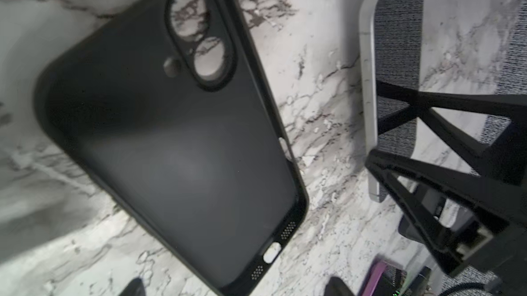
> How wide does the hand have to open to take the case @ x=172, y=137?
1) 21.3cm 2) 13.0cm 3) 34.8cm 4) 8.0cm
4
> Could you estimate how far the case @ x=172, y=137 is from the camera?
1) 12.0cm 2) 20.9cm 3) 36.3cm 4) 63.0cm
1
